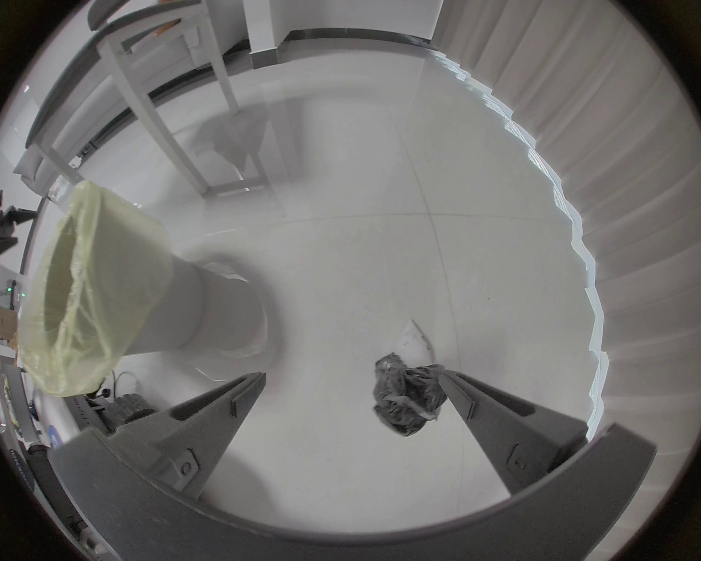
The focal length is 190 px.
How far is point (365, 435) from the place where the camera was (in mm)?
270

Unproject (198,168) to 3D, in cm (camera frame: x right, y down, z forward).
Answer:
(-41.7, -30.9, 38.3)

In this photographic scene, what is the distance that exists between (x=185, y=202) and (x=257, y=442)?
0.55 m

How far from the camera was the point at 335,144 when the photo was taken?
41.6cm

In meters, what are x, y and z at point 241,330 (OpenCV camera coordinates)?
(-0.193, 0.088, 0.299)

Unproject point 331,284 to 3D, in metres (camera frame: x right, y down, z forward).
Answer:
(-0.033, 0.007, 0.329)

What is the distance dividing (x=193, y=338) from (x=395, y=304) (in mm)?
386

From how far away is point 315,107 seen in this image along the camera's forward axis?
0.46m

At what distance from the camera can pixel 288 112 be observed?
45.2 cm

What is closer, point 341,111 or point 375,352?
point 375,352

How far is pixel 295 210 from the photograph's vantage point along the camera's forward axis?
1.184 ft

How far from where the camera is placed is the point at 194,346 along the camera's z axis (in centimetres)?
28.4

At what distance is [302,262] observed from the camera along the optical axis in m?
0.34

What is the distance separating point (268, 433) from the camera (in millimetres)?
258

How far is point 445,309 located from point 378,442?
271 millimetres

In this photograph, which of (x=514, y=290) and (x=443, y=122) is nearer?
(x=514, y=290)

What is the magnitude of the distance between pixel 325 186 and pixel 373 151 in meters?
0.17

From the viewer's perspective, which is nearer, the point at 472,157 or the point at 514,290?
the point at 514,290

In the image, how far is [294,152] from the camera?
40.3 centimetres

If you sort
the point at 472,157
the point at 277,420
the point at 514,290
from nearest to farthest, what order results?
the point at 277,420 < the point at 514,290 < the point at 472,157

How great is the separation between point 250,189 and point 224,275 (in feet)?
0.66

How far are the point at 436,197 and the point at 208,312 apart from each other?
1.765ft

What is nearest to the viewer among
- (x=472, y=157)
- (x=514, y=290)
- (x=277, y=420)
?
(x=277, y=420)
